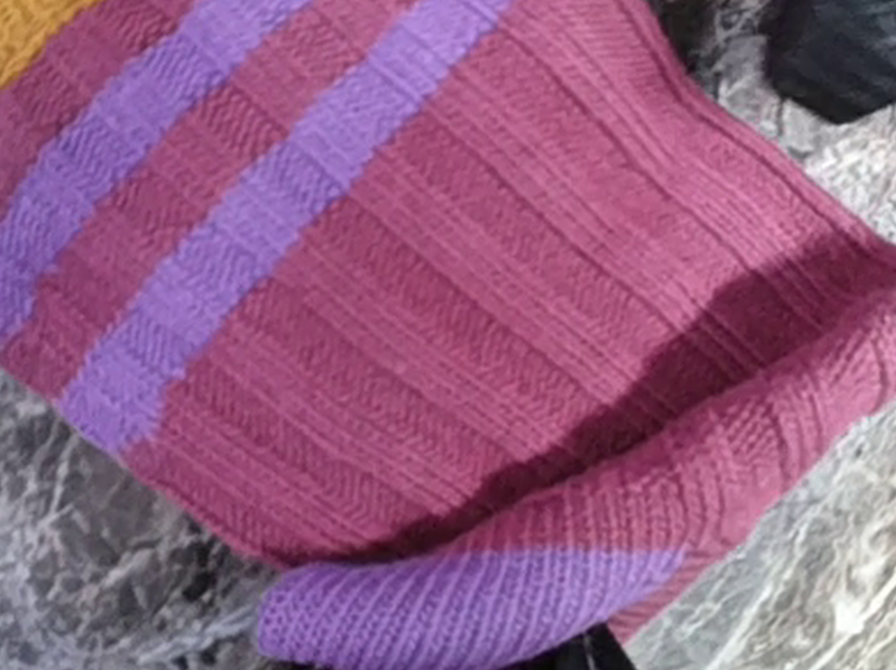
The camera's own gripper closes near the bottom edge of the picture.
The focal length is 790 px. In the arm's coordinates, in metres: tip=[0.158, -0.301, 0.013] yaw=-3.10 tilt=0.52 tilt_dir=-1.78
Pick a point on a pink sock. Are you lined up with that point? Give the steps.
Pink sock: pixel (418, 210)
Where the gripper would land: (458, 647)
Offset right in the picture ≈ -0.004 m
Offset up in the picture ≈ 0.054 m
Picture right, in the arm's axes = (cos(yaw), sin(yaw)) = (cos(-3.10), sin(-3.10)) = (-0.999, -0.042)
Picture up, in the arm's axes = (-sin(yaw), cos(yaw)) = (0.042, -0.999)
Move = offset right × picture right + offset up × picture up = -0.004 × (-0.999, -0.042) + 0.054 × (0.042, -0.999) = (0.006, -0.054) m
Goal = tip + move = (0.158, -0.301) + (0.006, -0.054) = (0.164, -0.355) m
Distance to move = √(0.006² + (-0.054)²) = 0.054 m
Lined up (within 0.02 m)? 0.054 ≥ 0.02, so no
